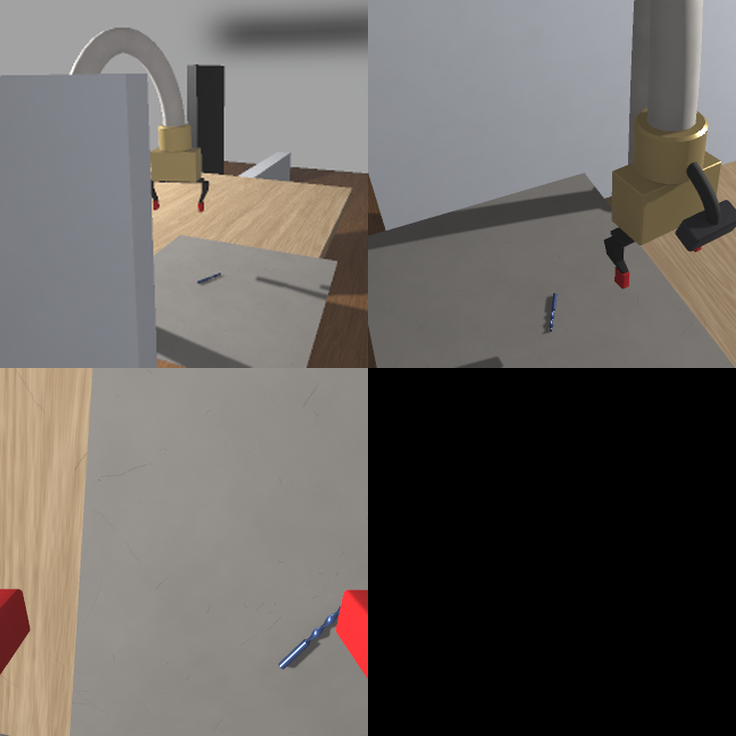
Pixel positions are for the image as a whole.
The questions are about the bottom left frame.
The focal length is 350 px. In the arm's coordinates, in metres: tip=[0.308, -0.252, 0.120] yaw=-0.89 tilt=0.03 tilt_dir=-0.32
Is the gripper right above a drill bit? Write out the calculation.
Drill bit: at (307, 641)
Going straight down, the gripper lands at: (179, 511)
Offset right in the image ~ 0.089 m
Offset up in the image ~ -0.093 m
Image right, in the arm's axes = (cos(yaw), sin(yaw)) = (cos(-0.89), sin(-0.89)) = (0.629, -0.777)
Image up, in the arm's axes = (-sin(yaw), cos(yaw)) = (0.777, 0.629)
Move = offset right * image right + offset up * image up = 0.089 * (0.629, -0.777) + (-0.093) * (0.777, 0.629) = (-0.016, -0.128) m
Goal = tip + move = (0.308, -0.252) + (-0.016, -0.128) = (0.292, -0.380) m
Length of the move = sqrt((-0.016)**2 + (-0.128)**2) = 0.129 m
Lined up (within 0.02 m)? 0.129 >= 0.02, so no
